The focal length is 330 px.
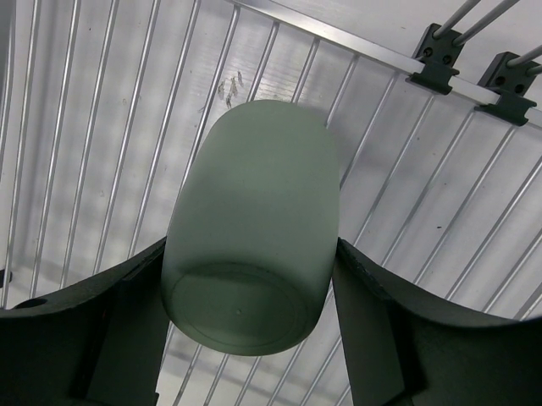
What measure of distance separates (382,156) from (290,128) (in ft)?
0.401

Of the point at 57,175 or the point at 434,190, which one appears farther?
the point at 57,175

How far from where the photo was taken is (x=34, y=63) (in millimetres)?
256

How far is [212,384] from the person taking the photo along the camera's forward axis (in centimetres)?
32.4

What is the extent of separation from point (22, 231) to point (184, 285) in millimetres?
285

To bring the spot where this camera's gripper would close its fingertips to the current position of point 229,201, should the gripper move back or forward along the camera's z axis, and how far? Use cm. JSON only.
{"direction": "back", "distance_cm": 4.1}

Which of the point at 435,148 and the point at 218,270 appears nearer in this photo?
the point at 218,270

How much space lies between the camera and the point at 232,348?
122 millimetres

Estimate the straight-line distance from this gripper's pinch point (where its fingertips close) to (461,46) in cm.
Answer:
13.8

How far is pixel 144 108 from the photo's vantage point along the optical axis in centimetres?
25.3

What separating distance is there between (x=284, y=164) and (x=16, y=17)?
264 mm

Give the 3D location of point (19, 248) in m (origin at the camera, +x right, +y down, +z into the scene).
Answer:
(-0.239, 0.041, 0.313)

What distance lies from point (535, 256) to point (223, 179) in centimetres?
25.1

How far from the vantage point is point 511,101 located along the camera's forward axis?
151 mm

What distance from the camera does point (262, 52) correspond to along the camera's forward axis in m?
0.228

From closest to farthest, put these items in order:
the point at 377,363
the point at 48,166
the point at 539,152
the point at 377,363
the point at 539,152
the point at 48,166

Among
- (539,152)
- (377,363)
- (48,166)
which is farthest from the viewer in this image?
(48,166)

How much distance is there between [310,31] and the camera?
15.7 centimetres

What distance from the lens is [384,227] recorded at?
252 mm

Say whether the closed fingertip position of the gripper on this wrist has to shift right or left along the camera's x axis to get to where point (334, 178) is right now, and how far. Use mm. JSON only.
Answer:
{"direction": "right", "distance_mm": 33}

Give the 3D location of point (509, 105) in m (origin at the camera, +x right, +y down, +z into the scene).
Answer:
(0.111, -0.046, 0.152)

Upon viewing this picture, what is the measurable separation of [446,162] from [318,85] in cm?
10.5

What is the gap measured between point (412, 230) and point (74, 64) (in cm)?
28.7

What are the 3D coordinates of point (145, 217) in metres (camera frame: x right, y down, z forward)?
(-0.106, 0.011, 0.281)

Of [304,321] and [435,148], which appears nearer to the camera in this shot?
[304,321]

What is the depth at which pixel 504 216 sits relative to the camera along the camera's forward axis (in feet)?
0.771

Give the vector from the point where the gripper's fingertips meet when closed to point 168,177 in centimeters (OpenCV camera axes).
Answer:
(-7.6, -4.0, 11.8)
